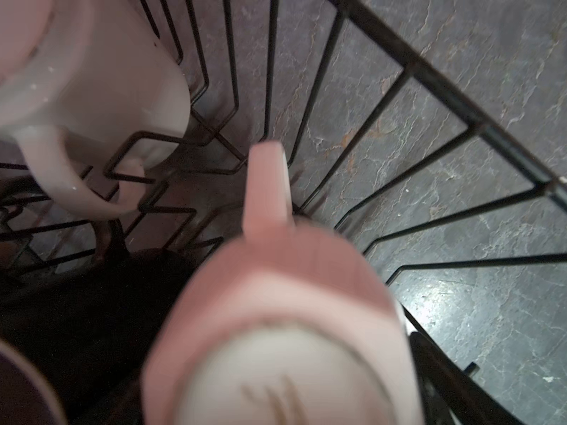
1. camera to the spot at column 386, row 35 distance pls
[millimeters] Digits only.
68
2. Okay, the spot at column 76, row 322 versus the spot at column 494, row 242: which one's closer to the camera?
spot at column 76, row 322
3. How far from the camera would you say the spot at column 487, row 275 is, in millimeters? Digits only.
172
